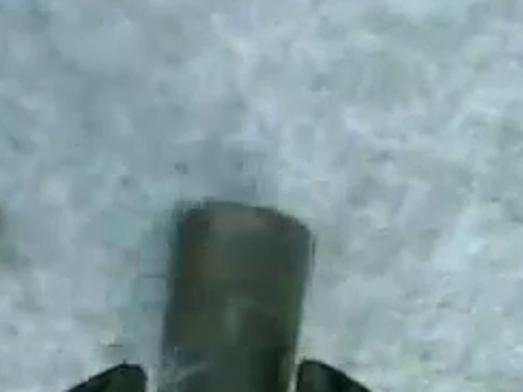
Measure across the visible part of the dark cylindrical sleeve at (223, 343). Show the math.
Physical size ≈ 1.9 cm
Edges: (162, 337), (295, 350)
Size in pixels = √((295 − 162)² + (350 − 337)²) = 134 px
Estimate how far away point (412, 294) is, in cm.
13.9
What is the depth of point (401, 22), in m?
0.118
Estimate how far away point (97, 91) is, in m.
0.121
